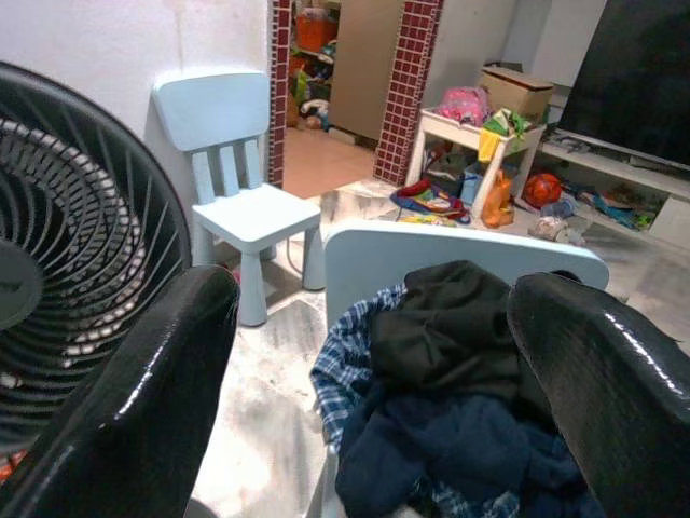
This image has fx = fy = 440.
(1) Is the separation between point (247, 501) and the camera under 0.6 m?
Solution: nope
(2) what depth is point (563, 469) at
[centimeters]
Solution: Around 32.0 cm.
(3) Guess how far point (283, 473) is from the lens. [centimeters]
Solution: Around 94.9 cm.
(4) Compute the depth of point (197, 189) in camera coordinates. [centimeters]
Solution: 127.5 cm from the camera.
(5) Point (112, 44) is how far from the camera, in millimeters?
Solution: Maybe 1006 mm.
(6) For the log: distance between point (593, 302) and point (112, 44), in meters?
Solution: Around 1.203 m, point to point.
